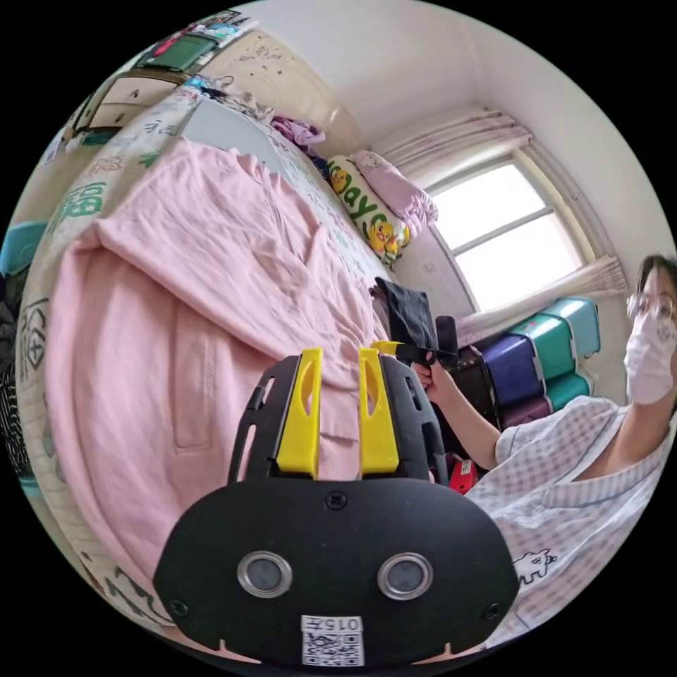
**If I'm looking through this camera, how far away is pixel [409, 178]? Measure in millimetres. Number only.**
1550

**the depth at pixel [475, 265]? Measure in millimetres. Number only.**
1703

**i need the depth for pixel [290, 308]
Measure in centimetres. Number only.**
31.4

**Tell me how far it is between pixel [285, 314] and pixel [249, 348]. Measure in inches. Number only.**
3.8

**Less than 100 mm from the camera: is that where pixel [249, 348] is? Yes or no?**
No.

